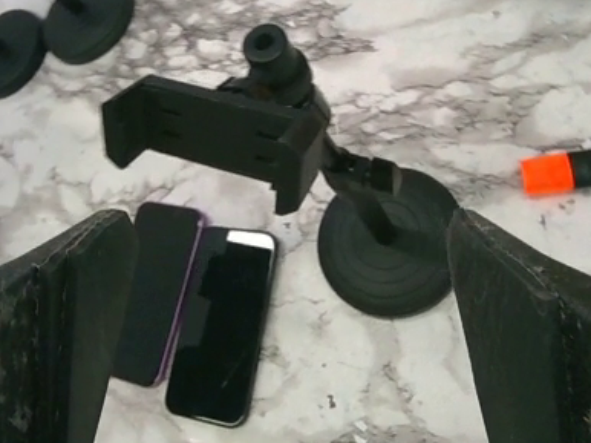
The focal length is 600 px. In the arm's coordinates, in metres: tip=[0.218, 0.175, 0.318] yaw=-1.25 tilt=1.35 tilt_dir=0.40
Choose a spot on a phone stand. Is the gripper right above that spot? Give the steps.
Phone stand: pixel (277, 150)
Spot straight below the gripper: (460, 366)
Gap right in the image ≈ -0.017 m
Gap up in the image ≈ 0.040 m
Image right, in the arm's axes = (cos(yaw), sin(yaw)) = (cos(-1.25), sin(-1.25)) = (0.315, -0.949)
Image up, in the arm's axes = (-sin(yaw), cos(yaw)) = (0.949, 0.315)
Move = gap right * image right + gap up * image up = -0.017 * (0.315, -0.949) + 0.040 * (0.949, 0.315) = (0.033, 0.029) m
New position = tip + move = (0.218, 0.175) + (0.033, 0.029) = (0.251, 0.204) m
Distance to move = sqrt(0.033^2 + 0.029^2) = 0.044 m
Lined up (within 0.02 m)? 0.044 >= 0.02, so no
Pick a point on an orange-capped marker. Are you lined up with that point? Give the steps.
Orange-capped marker: pixel (570, 170)
Spot straight below the gripper: (460, 366)
Gap right in the image ≈ 0.092 m
Gap up in the image ≈ 0.120 m
Image right, in the arm's axes = (cos(yaw), sin(yaw)) = (cos(-1.25), sin(-1.25)) = (0.315, -0.949)
Image up, in the arm's axes = (-sin(yaw), cos(yaw)) = (0.949, 0.315)
Move = gap right * image right + gap up * image up = 0.092 * (0.315, -0.949) + 0.120 * (0.949, 0.315) = (0.143, -0.050) m
New position = tip + move = (0.218, 0.175) + (0.143, -0.050) = (0.361, 0.125) m
Distance to move = sqrt(0.143^2 + (-0.050)^2) = 0.151 m
Lined up (within 0.02 m)? 0.151 >= 0.02, so no
